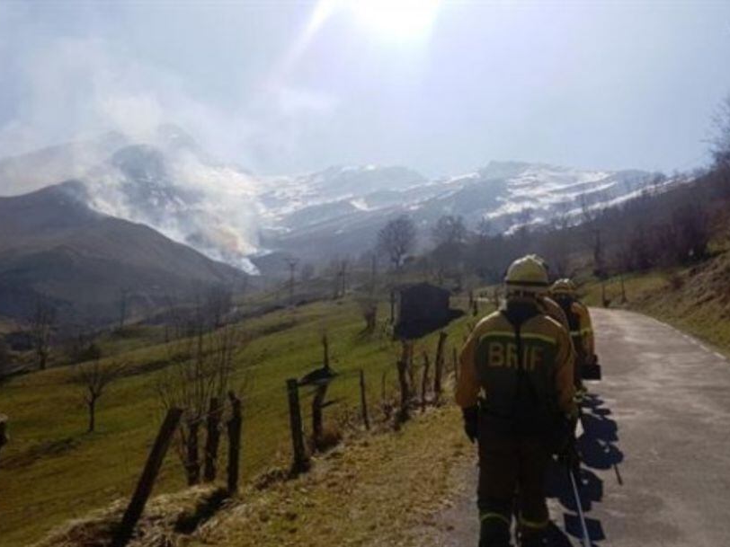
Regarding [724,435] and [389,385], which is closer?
[724,435]

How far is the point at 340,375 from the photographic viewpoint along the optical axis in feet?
189

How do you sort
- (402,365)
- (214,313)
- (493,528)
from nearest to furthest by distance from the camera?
(493,528)
(402,365)
(214,313)

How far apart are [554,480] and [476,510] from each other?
1471 mm

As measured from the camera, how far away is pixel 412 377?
25383 mm

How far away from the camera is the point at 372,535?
8.78m

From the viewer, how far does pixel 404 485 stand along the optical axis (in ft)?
36.1

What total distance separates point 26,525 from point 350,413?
1419cm

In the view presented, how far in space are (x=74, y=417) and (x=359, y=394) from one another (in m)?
34.0

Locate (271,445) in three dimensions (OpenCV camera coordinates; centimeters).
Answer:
(-405, 753, 3378)

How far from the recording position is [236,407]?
1373cm

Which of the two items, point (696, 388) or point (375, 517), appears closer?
point (375, 517)

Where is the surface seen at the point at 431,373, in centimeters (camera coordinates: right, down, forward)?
(328, 489, 3766)

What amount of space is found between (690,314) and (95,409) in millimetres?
49910

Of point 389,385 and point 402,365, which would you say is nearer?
point 402,365

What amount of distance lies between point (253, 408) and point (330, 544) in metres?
42.6

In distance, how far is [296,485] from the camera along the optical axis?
1210 centimetres

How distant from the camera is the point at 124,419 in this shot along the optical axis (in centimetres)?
6042

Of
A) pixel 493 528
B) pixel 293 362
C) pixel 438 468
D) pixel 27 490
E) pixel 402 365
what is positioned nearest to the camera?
pixel 493 528

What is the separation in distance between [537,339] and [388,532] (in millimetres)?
3395

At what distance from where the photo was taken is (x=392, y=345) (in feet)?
236

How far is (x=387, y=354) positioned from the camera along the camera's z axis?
65283mm

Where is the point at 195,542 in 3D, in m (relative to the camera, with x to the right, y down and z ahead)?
(-2.07, 3.29, 9.49)
